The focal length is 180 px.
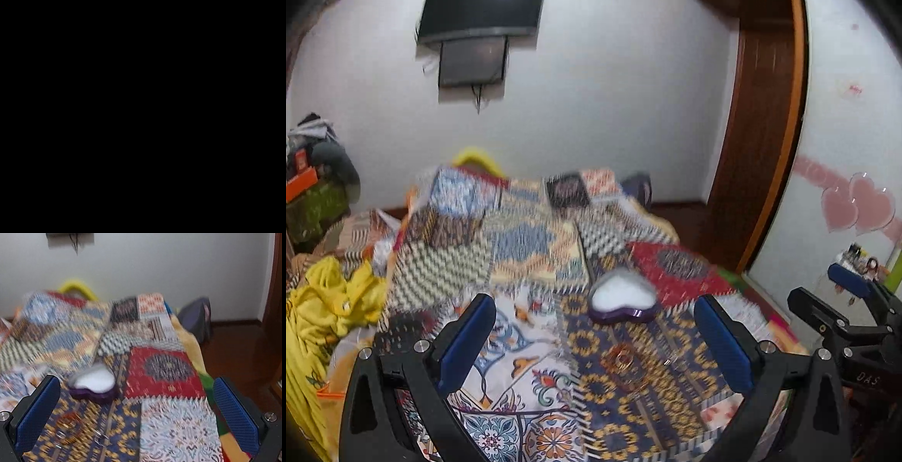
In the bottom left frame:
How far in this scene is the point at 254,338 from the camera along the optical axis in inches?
68.79

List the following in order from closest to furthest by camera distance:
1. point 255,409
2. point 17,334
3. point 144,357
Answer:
point 255,409, point 144,357, point 17,334

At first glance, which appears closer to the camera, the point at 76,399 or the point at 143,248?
the point at 76,399

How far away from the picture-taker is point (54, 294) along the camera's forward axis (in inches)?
32.39

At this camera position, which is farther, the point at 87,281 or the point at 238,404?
the point at 87,281

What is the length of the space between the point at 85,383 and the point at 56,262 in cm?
141.7

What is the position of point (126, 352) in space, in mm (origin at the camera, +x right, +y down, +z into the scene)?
(-37, 13, 470)

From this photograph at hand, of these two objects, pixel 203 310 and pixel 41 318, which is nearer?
pixel 41 318

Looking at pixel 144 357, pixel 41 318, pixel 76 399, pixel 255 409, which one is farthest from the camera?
pixel 41 318

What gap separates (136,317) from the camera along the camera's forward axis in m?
0.829

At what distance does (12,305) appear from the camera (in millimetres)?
1466

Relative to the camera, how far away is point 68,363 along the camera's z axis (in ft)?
1.438

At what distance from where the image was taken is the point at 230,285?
65.09 inches

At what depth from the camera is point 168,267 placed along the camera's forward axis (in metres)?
1.492

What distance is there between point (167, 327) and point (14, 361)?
581 millimetres

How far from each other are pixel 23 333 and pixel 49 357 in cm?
30.4

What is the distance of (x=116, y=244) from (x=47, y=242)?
2.038ft

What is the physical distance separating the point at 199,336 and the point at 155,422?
135.9 centimetres

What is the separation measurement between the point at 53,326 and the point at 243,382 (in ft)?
4.263

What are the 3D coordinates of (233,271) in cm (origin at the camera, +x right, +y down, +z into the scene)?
(96.1, -74.9, 157.4)

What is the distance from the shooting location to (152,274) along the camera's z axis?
151.3 cm

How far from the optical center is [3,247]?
1.142m

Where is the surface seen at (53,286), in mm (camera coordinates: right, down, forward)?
(-795, -534, 1448)
